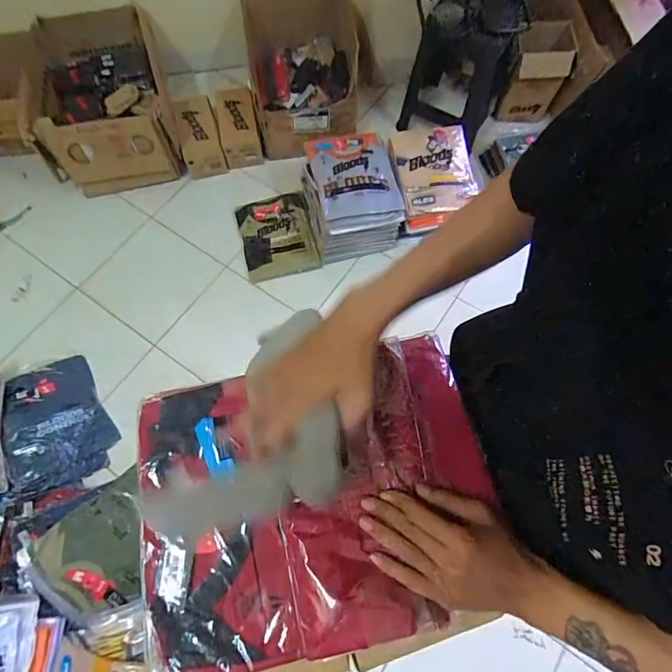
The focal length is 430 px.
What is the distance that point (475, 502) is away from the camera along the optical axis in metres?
0.423

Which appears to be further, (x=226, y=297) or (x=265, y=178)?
(x=265, y=178)

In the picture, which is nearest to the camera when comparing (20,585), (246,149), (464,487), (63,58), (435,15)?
(464,487)

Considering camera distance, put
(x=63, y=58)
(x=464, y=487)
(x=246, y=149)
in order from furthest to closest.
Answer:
(x=63, y=58)
(x=246, y=149)
(x=464, y=487)

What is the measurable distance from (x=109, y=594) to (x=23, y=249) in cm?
135.0

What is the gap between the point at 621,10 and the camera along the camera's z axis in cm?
171.7

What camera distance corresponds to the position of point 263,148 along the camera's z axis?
1763 millimetres

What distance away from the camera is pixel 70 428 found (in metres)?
1.401

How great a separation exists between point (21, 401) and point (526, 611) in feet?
5.081

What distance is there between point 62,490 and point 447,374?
132.5 cm

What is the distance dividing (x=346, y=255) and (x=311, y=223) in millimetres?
183

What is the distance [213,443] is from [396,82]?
190.3 cm

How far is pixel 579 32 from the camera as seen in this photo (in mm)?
1635

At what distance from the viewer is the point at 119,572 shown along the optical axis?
1.216 meters

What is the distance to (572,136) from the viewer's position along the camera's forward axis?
1.209ft

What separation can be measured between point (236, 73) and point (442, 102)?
94.4 centimetres

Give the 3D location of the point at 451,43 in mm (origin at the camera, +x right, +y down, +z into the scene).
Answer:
(406, -1032, 1523)

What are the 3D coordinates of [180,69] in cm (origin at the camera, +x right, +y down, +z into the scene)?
(-68.2, -116.8, 189.0)

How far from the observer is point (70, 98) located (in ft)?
6.259

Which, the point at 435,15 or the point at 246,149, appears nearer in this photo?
the point at 435,15

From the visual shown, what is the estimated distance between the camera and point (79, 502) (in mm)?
1283

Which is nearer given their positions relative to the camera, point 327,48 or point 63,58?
point 327,48

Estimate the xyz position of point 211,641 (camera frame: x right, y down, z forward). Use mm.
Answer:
(-117, 288, 408)
